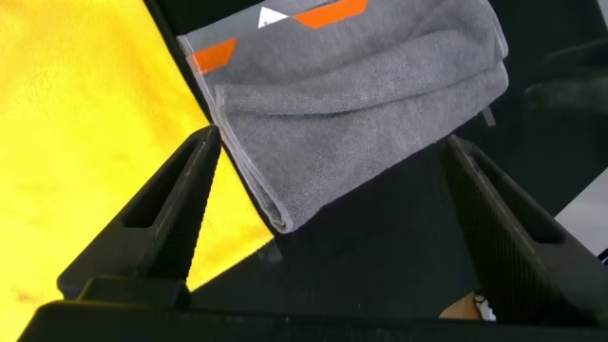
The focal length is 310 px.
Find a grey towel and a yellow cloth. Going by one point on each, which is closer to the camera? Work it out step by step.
Grey towel: pixel (336, 96), depth ≈ 29.9 cm
Yellow cloth: pixel (100, 110), depth ≈ 23.6 cm
Comparison: 23.6 < 29.9
Answer: yellow cloth
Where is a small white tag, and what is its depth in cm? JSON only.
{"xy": [271, 15], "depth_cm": 28.1}
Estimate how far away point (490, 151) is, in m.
0.378
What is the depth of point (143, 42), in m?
0.246
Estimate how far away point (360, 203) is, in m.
0.314
